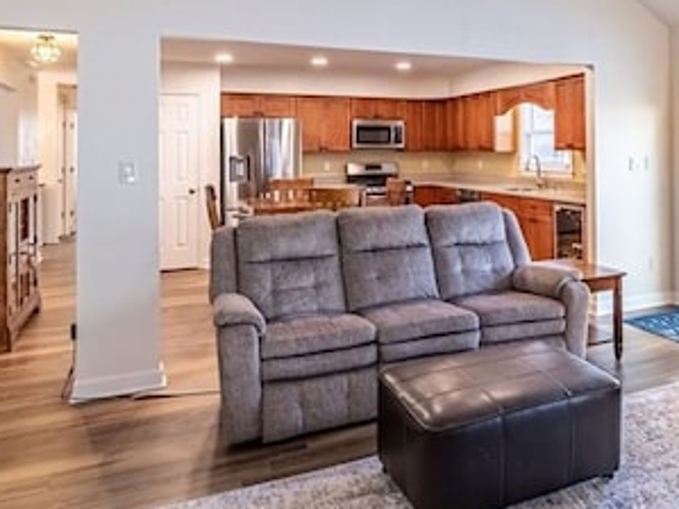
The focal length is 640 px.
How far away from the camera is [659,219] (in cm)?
531

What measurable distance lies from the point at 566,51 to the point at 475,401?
3.48m

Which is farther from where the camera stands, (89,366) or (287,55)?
(287,55)

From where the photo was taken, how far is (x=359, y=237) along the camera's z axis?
13.1 feet

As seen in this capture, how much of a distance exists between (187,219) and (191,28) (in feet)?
13.5

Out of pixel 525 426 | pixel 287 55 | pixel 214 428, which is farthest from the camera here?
pixel 287 55

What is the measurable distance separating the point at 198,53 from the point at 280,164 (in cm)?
192

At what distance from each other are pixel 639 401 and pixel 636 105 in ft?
9.34

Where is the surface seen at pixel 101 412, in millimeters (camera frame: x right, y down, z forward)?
(-1215, 809, 3960)

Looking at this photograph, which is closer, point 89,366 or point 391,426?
point 391,426

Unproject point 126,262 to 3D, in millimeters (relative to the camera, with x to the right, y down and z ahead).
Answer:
(-1181, 12, 4111)

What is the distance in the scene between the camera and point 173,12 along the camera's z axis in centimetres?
399

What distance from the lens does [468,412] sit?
2408 mm

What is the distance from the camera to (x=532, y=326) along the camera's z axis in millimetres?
3801

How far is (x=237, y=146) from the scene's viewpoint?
7686 millimetres

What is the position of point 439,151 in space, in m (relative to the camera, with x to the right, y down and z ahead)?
(1.41, -1.45, 8.77)

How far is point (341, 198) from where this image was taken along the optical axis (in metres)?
6.30

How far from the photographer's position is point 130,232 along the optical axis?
4096mm

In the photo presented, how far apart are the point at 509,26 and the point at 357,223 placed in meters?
2.05

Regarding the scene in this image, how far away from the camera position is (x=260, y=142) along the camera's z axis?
770 cm

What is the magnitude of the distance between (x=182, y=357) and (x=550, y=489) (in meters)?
2.91

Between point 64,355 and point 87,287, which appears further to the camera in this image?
point 64,355

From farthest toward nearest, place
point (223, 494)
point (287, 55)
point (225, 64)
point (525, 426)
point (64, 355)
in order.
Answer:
1. point (225, 64)
2. point (287, 55)
3. point (64, 355)
4. point (223, 494)
5. point (525, 426)
